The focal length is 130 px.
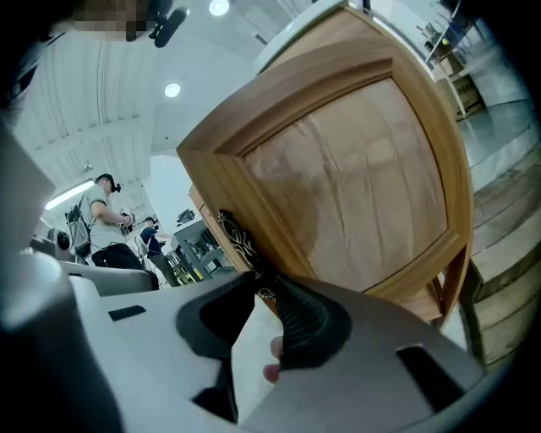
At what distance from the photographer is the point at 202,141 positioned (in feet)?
0.390

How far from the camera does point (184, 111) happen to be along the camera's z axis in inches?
163.07

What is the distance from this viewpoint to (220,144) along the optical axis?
12.9 centimetres

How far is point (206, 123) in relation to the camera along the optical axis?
0.107 meters

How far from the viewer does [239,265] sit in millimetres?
389

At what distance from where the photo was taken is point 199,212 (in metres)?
0.401

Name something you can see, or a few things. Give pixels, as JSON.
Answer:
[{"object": "dark ornate door handle", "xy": [236, 237]}]

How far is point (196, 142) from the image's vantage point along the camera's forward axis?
117 mm
